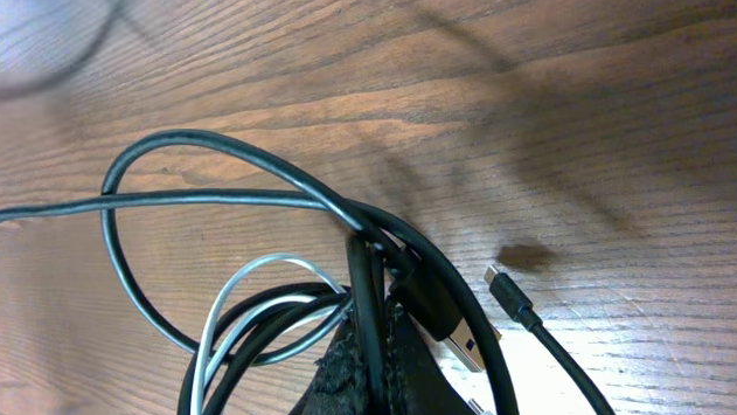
**Question:** What's the range from the camera to point (515, 330)?
Options: 16.9 centimetres | 11.3 centimetres
**Answer:** 16.9 centimetres

**Question:** What's nearer the camera in this picture, point (667, 88) or point (425, 360)?
Options: point (425, 360) | point (667, 88)
**Answer:** point (425, 360)

**Question:** Is point (653, 309) more remote from the camera than point (312, 361)?
Options: Yes | No
**Answer:** No

**Question:** I need to know which of point (28, 29) and point (119, 326) is farther from the camera.
Options: point (119, 326) | point (28, 29)
**Answer:** point (28, 29)

**Question:** How long would a straight line from point (667, 88) to point (515, 330) be?
Options: 11.2 centimetres | 24.5 centimetres
**Answer:** 11.2 centimetres

